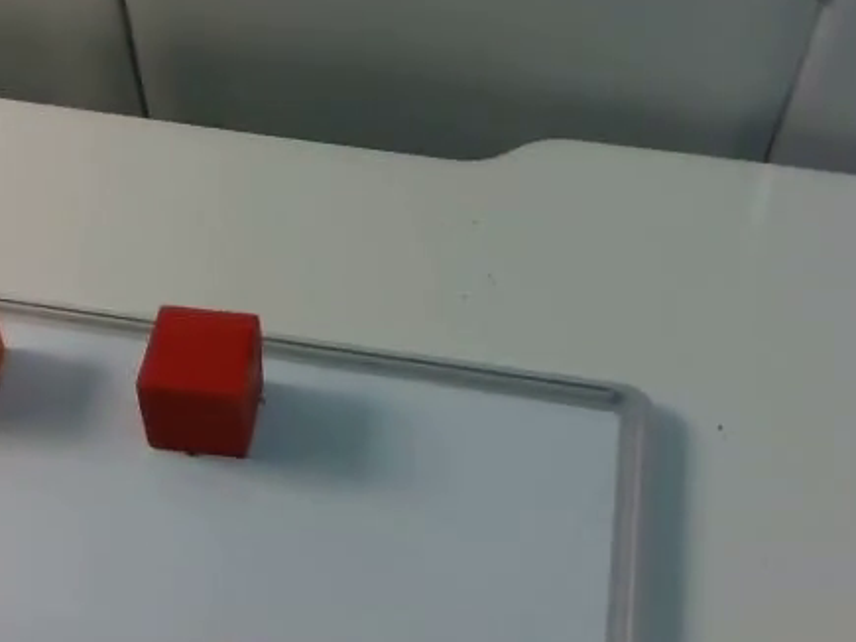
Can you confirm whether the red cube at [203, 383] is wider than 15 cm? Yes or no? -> No
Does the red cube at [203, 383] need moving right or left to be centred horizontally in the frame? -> Right
